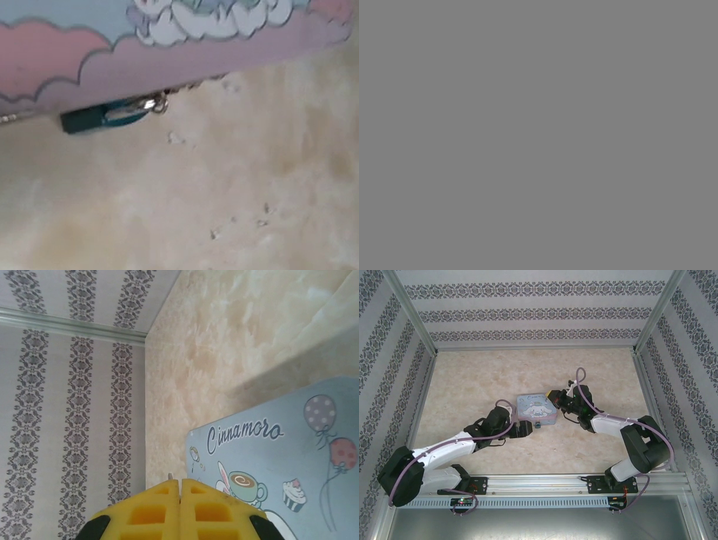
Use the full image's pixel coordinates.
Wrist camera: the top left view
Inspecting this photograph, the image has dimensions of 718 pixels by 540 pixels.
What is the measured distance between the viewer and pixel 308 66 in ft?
1.045

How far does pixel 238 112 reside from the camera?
0.262m

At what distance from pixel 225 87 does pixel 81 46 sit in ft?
0.528

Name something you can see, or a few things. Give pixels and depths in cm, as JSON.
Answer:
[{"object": "small teal padlock", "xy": [102, 116], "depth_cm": 16.7}]

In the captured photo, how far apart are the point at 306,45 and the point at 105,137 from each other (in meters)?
0.086

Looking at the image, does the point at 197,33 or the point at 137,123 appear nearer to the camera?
the point at 197,33

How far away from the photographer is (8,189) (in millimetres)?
163

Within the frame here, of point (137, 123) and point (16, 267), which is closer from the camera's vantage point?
point (16, 267)

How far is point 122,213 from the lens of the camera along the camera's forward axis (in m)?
0.199

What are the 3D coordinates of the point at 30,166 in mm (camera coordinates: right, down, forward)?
(-57, 12, 170)

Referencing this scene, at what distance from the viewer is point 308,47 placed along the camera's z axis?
17.2cm

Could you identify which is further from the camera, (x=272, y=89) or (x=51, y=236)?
(x=272, y=89)

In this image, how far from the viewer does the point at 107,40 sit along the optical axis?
0.352ft

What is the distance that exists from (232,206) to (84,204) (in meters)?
0.093

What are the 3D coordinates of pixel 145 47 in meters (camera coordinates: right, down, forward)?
(-0.009, -0.022, 0.116)

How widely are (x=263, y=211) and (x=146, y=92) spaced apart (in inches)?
6.75

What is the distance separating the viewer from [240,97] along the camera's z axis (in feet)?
0.869

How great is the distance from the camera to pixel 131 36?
113 mm
